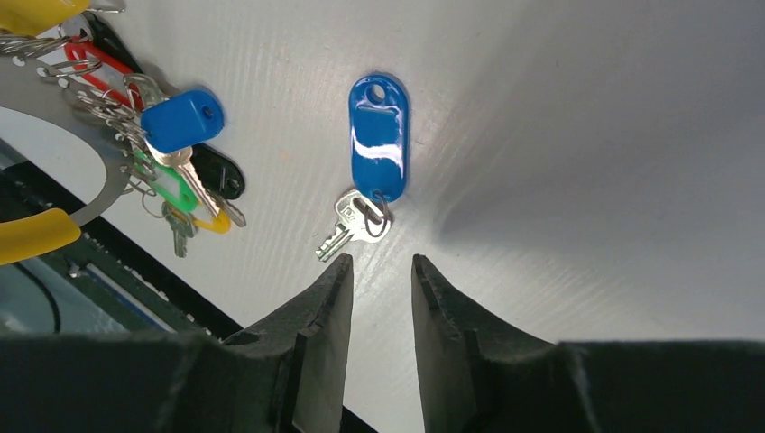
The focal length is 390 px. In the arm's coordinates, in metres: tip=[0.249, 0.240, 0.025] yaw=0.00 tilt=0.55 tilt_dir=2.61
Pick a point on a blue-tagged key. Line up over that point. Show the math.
Blue-tagged key: at (181, 122)
Spot straight below the gripper: (401, 235)
Error right in the picture ≈ -0.107 m
Error up in the picture ≈ 0.033 m
Picture right, in the arm's axes = (cos(yaw), sin(yaw)) = (cos(0.00), sin(0.00)) = (1.000, 0.000)
Picture up, in the arm's axes = (-sin(yaw), cos(yaw)) = (0.000, 1.000)
Move = error right · picture right + error up · picture up = -0.107 · (1.000, 0.000) + 0.033 · (0.000, 1.000) = (-0.107, 0.033) m
New position = tip + move = (0.249, 0.240) + (-0.107, 0.033) = (0.142, 0.273) m
Length of the move = √((-0.107)² + 0.033²) = 0.112 m
Lined up before the move (within 0.02 m)? 0.112 ≥ 0.02, so no
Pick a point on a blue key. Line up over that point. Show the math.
Blue key: at (378, 104)
Spot straight below the gripper: (401, 235)
Error right in the picture ≈ -0.009 m
Error up in the picture ≈ 0.054 m
Picture right, in the arm's axes = (cos(yaw), sin(yaw)) = (cos(0.00), sin(0.00)) = (1.000, 0.000)
Picture up, in the arm's axes = (-sin(yaw), cos(yaw)) = (0.000, 1.000)
Move = error right · picture right + error up · picture up = -0.009 · (1.000, 0.000) + 0.054 · (0.000, 1.000) = (-0.009, 0.054) m
New position = tip + move = (0.249, 0.240) + (-0.009, 0.054) = (0.240, 0.294) m
Length of the move = √((-0.009)² + 0.054²) = 0.055 m
Lined up before the move (within 0.02 m)? 0.055 ≥ 0.02, so no
